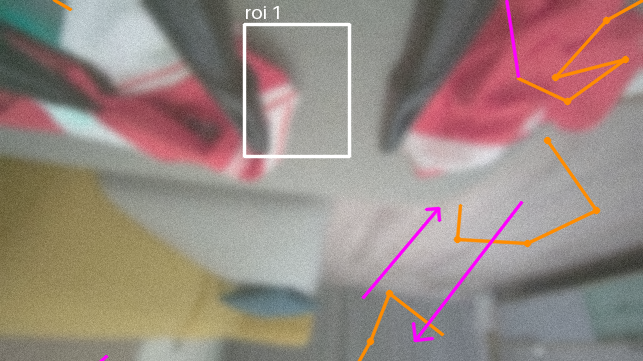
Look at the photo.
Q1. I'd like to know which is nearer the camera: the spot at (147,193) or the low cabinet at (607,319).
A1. The spot at (147,193).

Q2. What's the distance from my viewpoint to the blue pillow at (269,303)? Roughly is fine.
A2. 1637 mm.

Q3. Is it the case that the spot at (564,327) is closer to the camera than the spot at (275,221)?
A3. No.

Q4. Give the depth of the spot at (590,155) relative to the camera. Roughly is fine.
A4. 871 mm.

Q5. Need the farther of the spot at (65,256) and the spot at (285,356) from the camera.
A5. The spot at (285,356).

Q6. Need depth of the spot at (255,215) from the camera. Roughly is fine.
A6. 662 mm.

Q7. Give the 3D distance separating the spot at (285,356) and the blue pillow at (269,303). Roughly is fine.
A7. 2124 mm.

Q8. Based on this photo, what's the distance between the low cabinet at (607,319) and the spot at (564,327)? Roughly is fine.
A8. 324 mm.

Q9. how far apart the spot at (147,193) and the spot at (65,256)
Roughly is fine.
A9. 250 mm.

